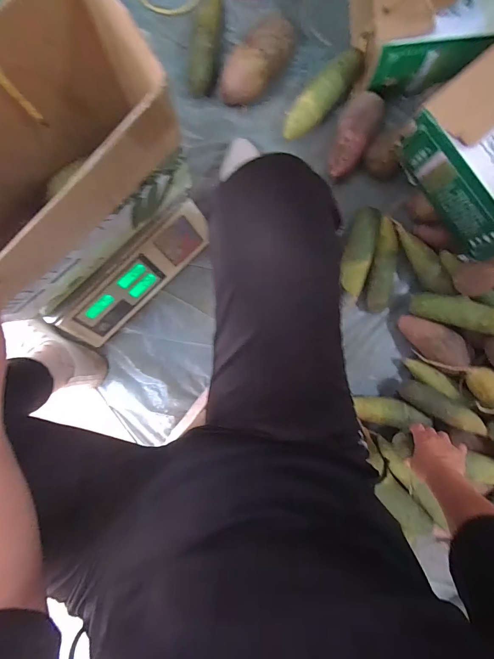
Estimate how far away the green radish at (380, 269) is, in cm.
67.6
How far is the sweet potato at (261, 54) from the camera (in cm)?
61.1
